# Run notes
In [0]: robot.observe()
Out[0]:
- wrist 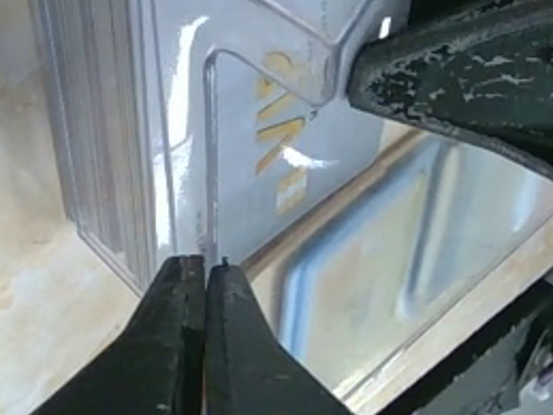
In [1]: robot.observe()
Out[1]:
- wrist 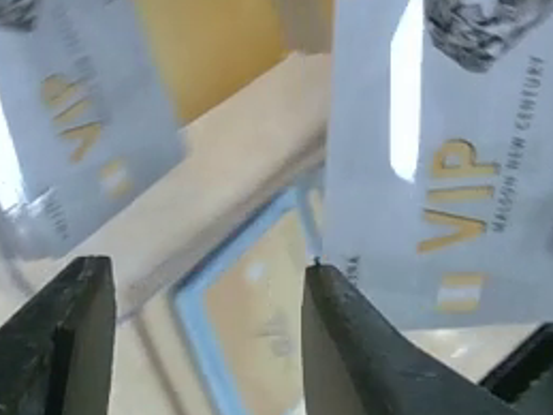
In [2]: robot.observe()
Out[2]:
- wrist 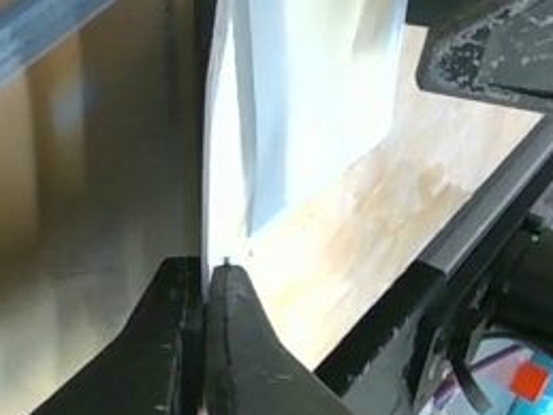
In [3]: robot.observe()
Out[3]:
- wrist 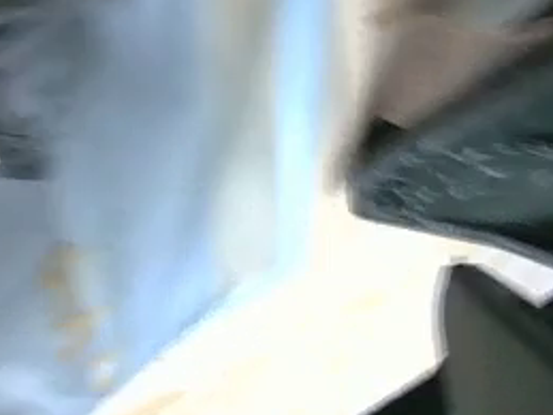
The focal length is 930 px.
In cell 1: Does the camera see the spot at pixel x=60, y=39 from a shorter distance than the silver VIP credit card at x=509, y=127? no
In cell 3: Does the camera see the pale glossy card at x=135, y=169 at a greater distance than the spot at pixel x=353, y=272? no
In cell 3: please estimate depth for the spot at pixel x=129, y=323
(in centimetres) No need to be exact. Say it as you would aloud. seventeen centimetres
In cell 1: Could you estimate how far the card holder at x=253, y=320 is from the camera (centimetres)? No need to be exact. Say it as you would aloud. thirty-six centimetres
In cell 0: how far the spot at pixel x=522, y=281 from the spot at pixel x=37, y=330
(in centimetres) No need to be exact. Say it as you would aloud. thirty-five centimetres
